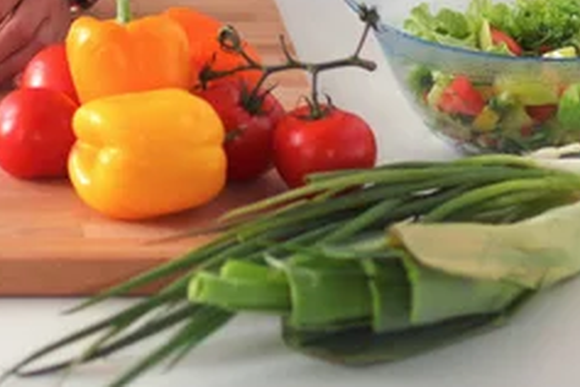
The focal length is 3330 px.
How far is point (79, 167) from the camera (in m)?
1.963
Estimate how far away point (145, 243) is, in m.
1.926
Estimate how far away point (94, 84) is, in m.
2.008
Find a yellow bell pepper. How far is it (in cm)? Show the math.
Pixel: (148, 153)
Edges: (69, 162), (223, 145)
Size in the image = √((223 - 69)² + (162 - 145)²) = 155 px
Real size ≈ 9.1 cm
Distance = focal length · real size / size in the image = 3330 · 9.1 / 155 = 195.5 cm
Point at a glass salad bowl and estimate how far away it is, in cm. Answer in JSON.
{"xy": [524, 37], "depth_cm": 208.0}
